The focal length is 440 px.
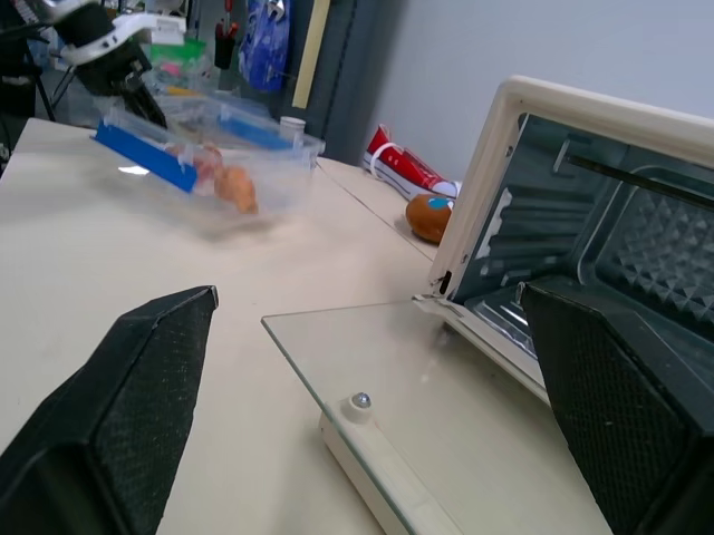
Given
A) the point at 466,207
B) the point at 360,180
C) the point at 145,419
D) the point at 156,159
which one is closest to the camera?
the point at 145,419

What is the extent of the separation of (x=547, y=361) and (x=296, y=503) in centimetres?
15.2

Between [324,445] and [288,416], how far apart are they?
1.01 inches

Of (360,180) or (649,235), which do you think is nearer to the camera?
(649,235)

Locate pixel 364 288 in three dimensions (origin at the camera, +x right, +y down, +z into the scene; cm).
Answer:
(1.1, 2.0, 40.1)

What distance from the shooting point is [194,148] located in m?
0.383

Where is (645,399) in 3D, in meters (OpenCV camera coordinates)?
(0.042, 0.019, 0.062)

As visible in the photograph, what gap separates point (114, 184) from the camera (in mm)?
455

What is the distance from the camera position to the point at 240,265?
37.9 centimetres

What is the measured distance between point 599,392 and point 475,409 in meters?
0.226

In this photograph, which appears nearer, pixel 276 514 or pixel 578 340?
pixel 578 340

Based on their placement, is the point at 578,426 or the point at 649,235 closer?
the point at 578,426

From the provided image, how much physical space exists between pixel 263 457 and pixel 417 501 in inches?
2.97

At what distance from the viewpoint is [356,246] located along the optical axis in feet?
1.596

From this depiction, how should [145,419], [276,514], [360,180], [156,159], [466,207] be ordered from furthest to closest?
1. [360,180]
2. [156,159]
3. [466,207]
4. [276,514]
5. [145,419]

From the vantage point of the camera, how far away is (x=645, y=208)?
408mm

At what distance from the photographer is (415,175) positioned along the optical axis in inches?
28.93

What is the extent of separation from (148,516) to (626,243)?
0.471 metres

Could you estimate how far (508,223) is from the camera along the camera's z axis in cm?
34.1

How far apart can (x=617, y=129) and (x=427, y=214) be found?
0.322 metres

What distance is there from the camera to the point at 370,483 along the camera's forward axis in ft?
0.672

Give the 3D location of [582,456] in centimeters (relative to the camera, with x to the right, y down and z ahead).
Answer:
(4.0, 3.3, 7.6)

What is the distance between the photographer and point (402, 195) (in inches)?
29.57
